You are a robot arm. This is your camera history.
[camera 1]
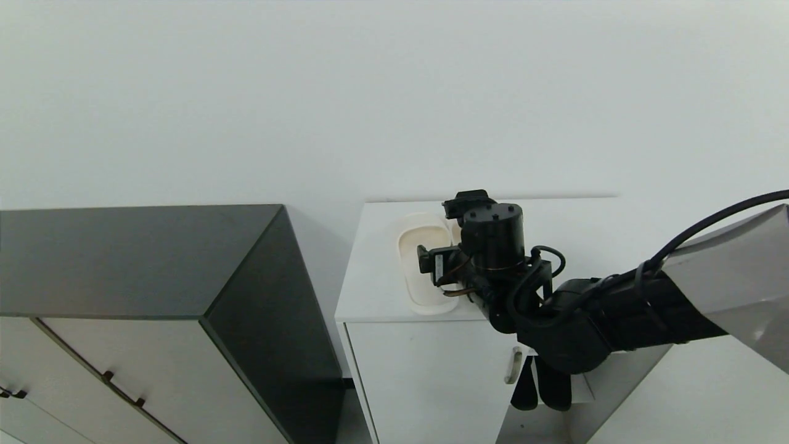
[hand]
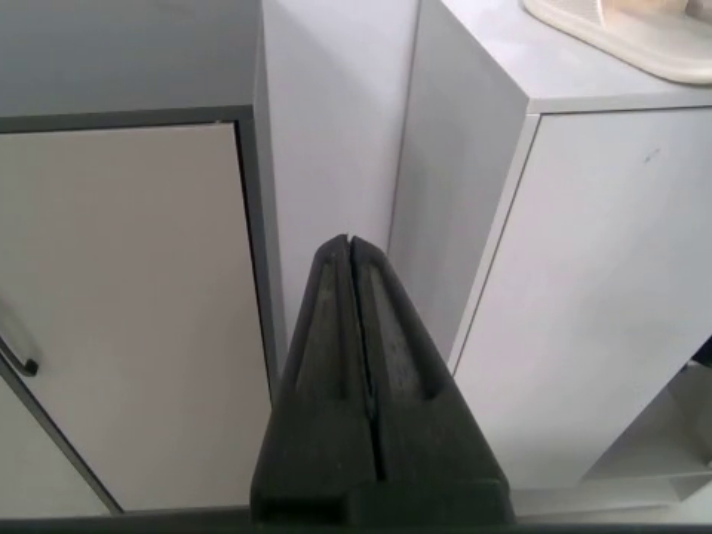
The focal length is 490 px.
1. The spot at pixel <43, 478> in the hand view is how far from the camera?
62.3 cm
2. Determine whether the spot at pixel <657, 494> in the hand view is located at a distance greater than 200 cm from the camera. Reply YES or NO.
NO
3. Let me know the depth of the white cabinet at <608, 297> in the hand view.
48.9 cm
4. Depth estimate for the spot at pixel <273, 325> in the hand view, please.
47.0 cm
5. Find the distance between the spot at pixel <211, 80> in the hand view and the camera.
33.7 cm
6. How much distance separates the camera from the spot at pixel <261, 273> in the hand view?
41.8 cm
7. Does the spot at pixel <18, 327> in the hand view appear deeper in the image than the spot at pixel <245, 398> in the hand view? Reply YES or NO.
NO
